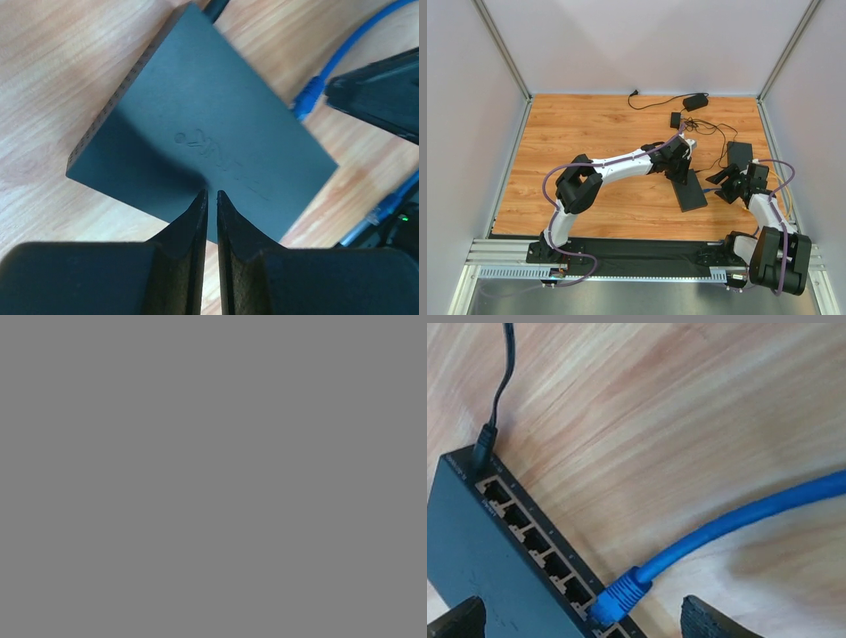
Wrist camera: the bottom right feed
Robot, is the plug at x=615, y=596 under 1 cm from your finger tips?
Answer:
no
